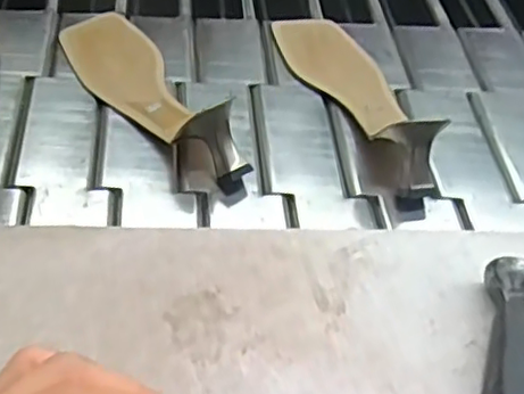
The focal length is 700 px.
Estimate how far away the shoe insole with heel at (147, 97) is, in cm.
56.0
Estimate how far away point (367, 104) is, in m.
0.550
